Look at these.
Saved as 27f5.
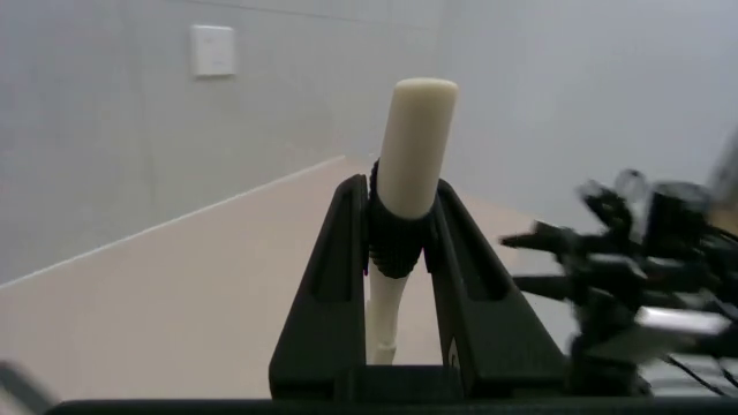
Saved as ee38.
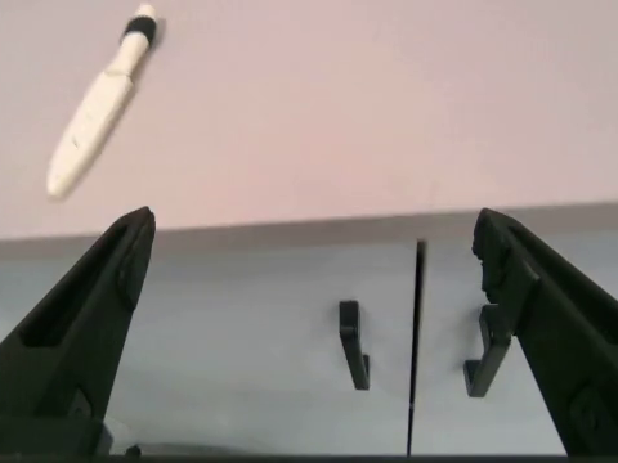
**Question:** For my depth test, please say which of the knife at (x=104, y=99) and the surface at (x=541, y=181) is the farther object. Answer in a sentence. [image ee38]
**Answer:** The more distant is the knife at (x=104, y=99).

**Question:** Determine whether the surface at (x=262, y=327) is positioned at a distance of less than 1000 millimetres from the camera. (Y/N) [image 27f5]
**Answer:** Y

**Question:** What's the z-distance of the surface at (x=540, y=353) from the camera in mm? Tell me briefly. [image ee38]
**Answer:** About 96 millimetres.

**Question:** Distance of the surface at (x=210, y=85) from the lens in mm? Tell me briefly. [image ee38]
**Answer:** 258 millimetres, roughly.

